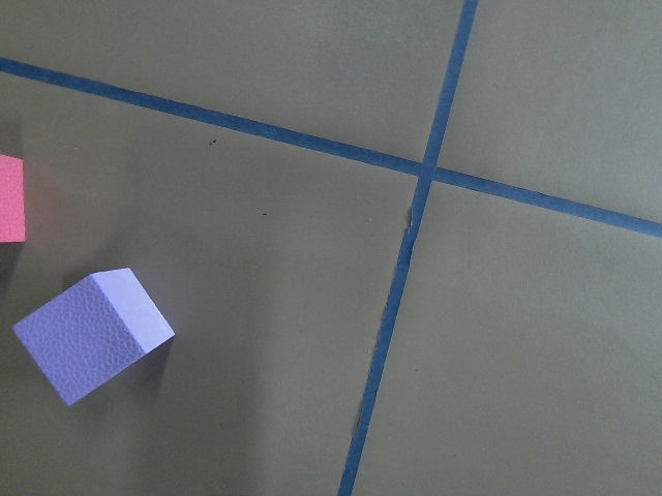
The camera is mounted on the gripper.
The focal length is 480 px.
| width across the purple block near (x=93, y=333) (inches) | 3.2 |
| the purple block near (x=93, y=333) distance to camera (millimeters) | 287 |
